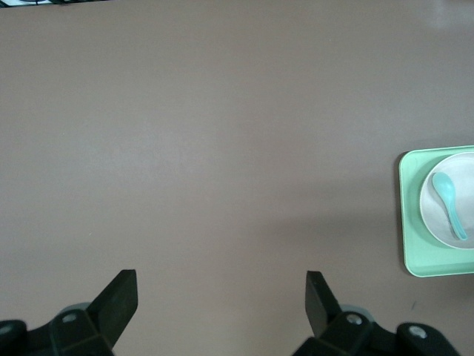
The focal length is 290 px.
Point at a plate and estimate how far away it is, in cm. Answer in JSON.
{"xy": [458, 166], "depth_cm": 58.4}
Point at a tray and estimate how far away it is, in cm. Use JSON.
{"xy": [428, 257], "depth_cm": 59.7}
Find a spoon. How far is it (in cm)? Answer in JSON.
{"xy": [443, 185], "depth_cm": 57.8}
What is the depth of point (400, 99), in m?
0.59
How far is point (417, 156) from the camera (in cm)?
58.9
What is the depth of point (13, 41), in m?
0.58
